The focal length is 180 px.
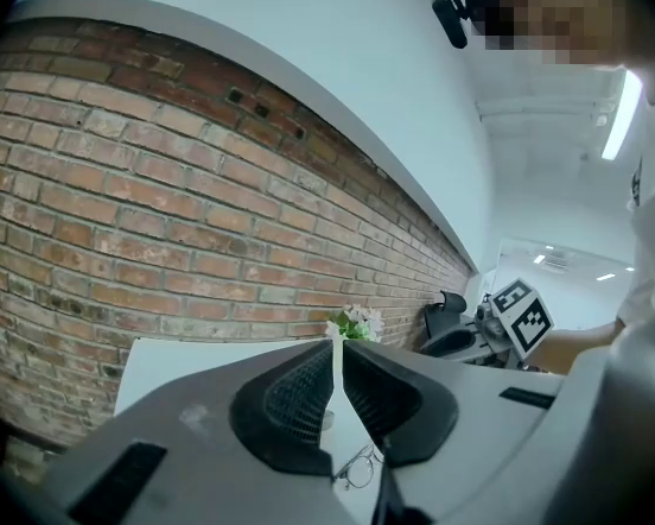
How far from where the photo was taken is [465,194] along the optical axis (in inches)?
39.12

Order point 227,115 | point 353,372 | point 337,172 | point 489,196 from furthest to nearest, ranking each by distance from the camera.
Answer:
point 489,196 > point 337,172 > point 227,115 > point 353,372

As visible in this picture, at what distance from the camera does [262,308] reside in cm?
50.2

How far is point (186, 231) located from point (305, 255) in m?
0.33

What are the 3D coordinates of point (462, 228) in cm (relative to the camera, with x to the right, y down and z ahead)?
(94.6, -23.1, 106.5)

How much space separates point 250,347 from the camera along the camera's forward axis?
48.2 cm

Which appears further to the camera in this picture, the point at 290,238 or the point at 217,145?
the point at 290,238

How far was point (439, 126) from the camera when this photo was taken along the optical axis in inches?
24.27

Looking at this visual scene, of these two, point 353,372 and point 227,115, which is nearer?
point 353,372

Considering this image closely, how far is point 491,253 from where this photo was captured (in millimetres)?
2161

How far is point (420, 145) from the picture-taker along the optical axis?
549 mm

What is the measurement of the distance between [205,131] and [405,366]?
51.7cm

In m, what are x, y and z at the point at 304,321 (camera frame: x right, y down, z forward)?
(-0.080, 0.204, 0.605)

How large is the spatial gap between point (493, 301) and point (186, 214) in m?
0.60

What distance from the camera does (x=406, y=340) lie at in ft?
4.05

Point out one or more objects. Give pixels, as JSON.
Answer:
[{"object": "glasses", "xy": [358, 470]}]

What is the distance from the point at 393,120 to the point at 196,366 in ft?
2.78

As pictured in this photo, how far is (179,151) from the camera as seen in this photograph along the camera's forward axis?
0.29m
